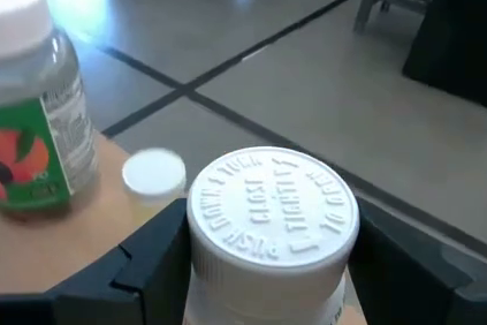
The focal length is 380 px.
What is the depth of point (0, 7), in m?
0.140
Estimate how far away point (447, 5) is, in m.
1.944
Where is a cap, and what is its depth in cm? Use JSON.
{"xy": [273, 209], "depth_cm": 9.1}
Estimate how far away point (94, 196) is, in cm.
21.8
